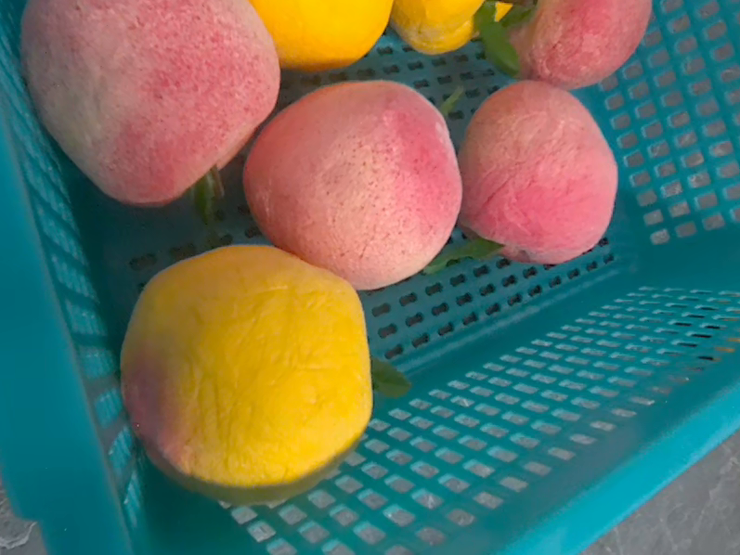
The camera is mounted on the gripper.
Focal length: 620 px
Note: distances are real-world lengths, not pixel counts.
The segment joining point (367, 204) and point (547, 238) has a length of 88mm.
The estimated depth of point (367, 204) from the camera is 200mm.
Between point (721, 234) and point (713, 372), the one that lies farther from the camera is point (721, 234).
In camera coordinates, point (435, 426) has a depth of 232mm.
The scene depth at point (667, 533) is 342mm.
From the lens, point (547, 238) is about 252mm away.
